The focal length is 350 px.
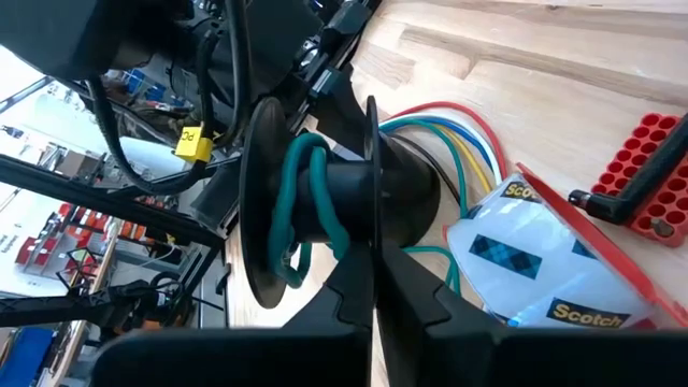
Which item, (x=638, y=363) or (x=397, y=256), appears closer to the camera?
(x=638, y=363)

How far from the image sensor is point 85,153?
4164mm

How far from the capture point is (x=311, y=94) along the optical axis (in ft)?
0.731

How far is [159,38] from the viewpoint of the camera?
0.633 feet

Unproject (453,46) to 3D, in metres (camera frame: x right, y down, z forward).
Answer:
(0.125, -0.164, 0.395)

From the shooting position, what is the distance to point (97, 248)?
3396 mm

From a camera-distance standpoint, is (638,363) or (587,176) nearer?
(638,363)

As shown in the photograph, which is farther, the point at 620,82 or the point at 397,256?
the point at 620,82

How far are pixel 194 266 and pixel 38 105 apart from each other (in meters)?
4.569

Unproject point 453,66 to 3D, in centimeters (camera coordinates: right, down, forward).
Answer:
(12.1, -13.7, 38.1)

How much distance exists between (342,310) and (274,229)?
0.181 ft

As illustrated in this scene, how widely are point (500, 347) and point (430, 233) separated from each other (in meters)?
0.283

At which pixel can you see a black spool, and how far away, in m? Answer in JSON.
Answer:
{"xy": [356, 196], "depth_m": 0.110}

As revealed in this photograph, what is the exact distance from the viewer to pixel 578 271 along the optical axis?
0.136 metres

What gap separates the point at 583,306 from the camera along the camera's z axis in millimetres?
138

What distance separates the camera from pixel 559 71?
0.274m

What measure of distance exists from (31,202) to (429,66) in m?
4.721

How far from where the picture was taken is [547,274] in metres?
0.142
